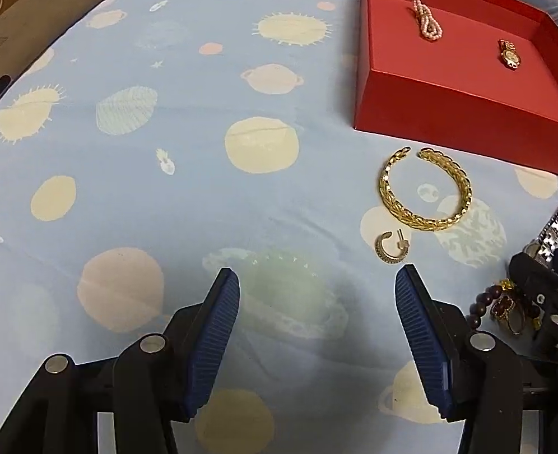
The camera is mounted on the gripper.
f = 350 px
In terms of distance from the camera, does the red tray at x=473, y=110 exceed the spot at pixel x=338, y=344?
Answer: Yes.
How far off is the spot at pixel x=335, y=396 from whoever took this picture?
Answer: Approximately 0.142 m.
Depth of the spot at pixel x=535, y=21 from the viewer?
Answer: Approximately 0.283 m.
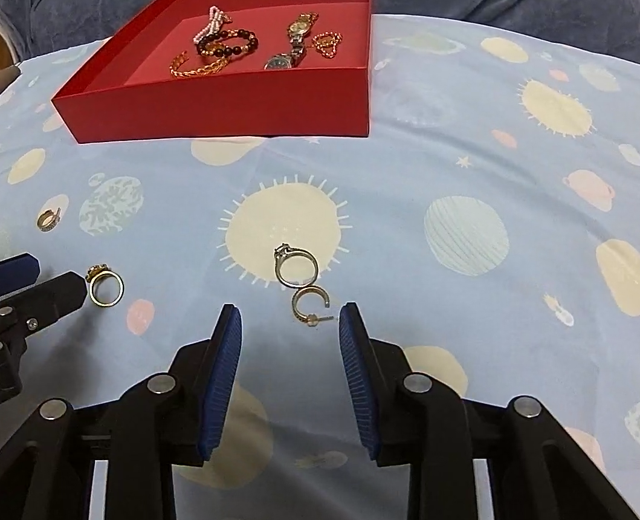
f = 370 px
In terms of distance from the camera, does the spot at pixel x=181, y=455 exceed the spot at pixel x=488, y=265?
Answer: No.
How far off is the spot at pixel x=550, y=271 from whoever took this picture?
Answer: Approximately 0.165 m.
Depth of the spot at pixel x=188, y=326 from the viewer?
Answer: Approximately 0.168 m.
